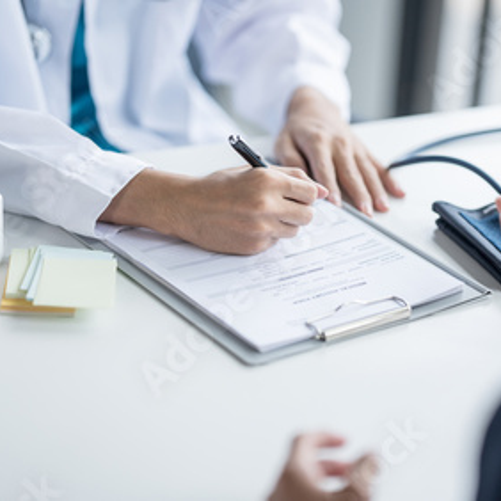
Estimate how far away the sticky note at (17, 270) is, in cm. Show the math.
Edge pixels: (23, 248), (12, 299)
True size ≈ 5.8 cm
Apparent size = √((23 − 12)² + (299 − 248)²) = 52 px
Focal length ≈ 990 px
Depth = focal length × true size ÷ apparent size = 990 × 5.8 ÷ 52 = 110.4 cm
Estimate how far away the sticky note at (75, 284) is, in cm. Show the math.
Edge pixels: (38, 282), (116, 282)
True size ≈ 8.5 cm
Apparent size = 116 − 38 = 78 px
Depth = focal length × true size ÷ apparent size = 990 × 8.5 ÷ 78 = 107.9 cm
